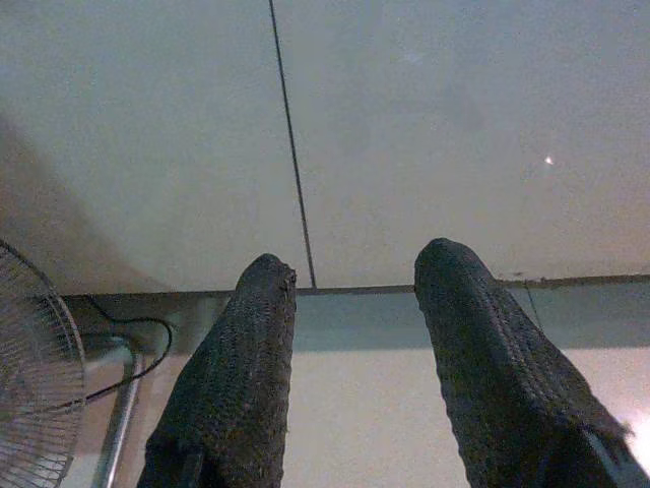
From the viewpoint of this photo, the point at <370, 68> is 39 centimetres away.
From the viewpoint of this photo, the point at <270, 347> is 7 centimetres away.
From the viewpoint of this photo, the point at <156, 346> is 76 centimetres away.
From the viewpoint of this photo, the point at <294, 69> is 39 centimetres away.
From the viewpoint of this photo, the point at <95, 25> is 36 centimetres away.
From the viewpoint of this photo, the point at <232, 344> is 7 centimetres away.
